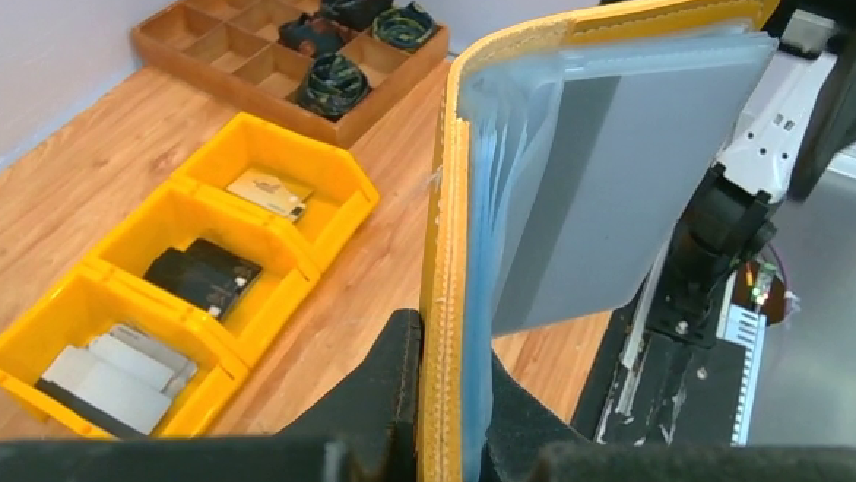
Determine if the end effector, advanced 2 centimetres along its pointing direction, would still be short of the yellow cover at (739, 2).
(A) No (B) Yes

B

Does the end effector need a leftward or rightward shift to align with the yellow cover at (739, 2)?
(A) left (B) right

B

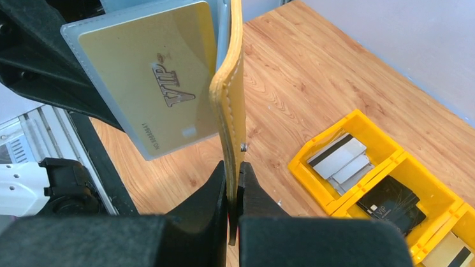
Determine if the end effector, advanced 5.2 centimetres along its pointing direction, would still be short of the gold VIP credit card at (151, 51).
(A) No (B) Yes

A

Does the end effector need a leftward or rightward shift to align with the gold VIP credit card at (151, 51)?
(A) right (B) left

B

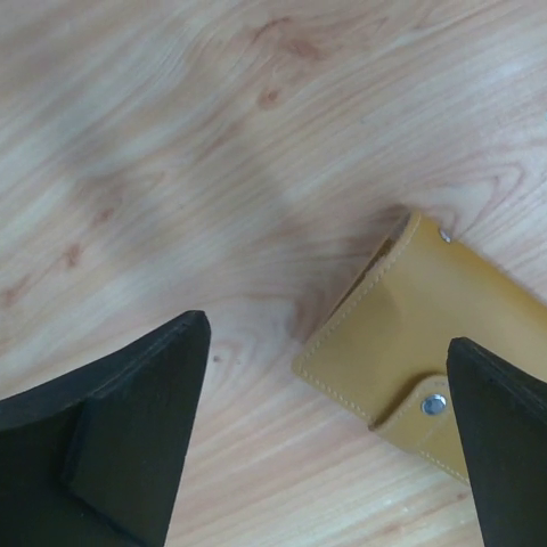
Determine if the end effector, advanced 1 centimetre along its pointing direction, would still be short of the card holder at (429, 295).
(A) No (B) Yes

B

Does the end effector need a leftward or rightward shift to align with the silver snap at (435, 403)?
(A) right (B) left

A

